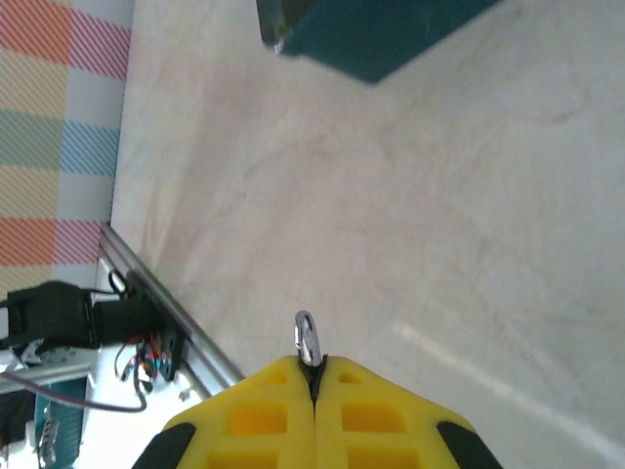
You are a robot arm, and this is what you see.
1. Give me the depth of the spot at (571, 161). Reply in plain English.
Looks like 154mm.
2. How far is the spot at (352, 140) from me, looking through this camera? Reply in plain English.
Roughly 246mm from the viewpoint.
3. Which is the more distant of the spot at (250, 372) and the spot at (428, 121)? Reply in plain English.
The spot at (250, 372) is further away.
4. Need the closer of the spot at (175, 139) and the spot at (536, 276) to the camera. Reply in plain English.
The spot at (536, 276) is the nearer one.
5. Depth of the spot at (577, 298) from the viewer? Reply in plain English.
Looks like 152mm.
